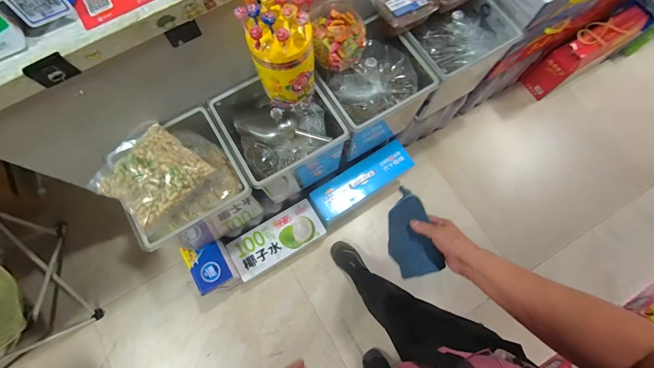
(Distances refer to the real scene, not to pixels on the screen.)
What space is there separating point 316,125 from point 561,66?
48.48 inches

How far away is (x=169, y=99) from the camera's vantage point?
0.91 m

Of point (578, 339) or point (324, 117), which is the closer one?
point (578, 339)

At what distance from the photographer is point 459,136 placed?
1568 millimetres

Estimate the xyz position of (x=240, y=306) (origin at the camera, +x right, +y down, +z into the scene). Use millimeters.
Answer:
(-378, 534, 1345)

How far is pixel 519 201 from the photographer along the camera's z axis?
1579 mm

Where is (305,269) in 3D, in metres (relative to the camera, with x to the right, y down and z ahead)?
(-0.097, 0.376, 1.357)

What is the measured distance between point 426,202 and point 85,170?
1.27 metres

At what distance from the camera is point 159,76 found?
856mm

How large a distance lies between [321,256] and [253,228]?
1.118 ft

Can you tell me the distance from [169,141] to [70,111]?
0.780 feet

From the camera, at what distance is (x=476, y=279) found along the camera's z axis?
1.581ft

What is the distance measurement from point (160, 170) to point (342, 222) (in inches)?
32.18

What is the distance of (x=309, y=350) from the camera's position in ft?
4.24

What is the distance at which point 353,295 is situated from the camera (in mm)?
1344

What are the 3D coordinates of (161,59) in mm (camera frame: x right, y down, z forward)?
(-446, -336, 832)

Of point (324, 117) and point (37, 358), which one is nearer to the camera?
point (324, 117)

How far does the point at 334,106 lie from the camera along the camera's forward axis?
0.86 metres

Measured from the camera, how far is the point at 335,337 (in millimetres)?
1299

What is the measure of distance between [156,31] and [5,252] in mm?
1406

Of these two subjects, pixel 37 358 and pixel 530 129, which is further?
pixel 530 129

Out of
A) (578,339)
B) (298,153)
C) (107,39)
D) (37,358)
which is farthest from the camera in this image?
(37,358)

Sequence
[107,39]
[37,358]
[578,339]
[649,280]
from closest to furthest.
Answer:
[578,339] < [107,39] < [37,358] < [649,280]
